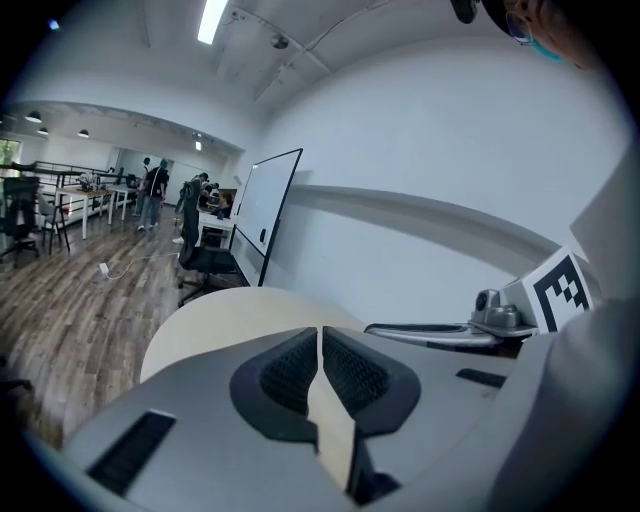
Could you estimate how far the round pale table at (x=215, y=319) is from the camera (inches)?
Depth: 19.6 inches.

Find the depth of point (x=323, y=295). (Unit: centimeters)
110.8 centimeters, roughly.

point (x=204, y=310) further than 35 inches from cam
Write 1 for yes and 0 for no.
0

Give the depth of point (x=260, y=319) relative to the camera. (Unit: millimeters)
It's 607 millimeters away.

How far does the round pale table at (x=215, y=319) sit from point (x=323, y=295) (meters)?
0.752 meters or so.

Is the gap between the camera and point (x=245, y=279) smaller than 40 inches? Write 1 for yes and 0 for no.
0

